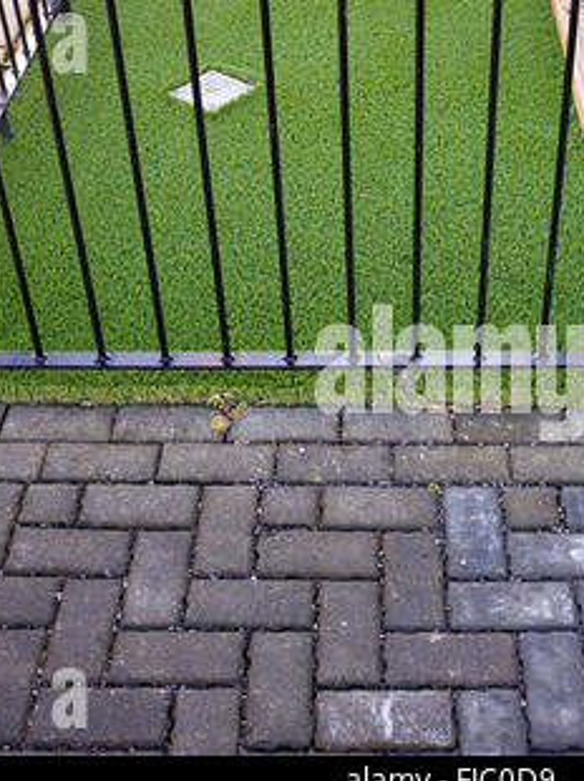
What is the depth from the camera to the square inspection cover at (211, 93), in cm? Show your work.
Edges: (168, 93), (253, 86)
True size across the line of sight ≈ 39.8 cm
Apparent size = √((253 - 168)² + (93 - 86)²) = 85 px
Focal length ≈ 1120 px
Distance from the camera = focal length × true size / apparent size = 1120 × 39.8 / 85 = 524.4 cm
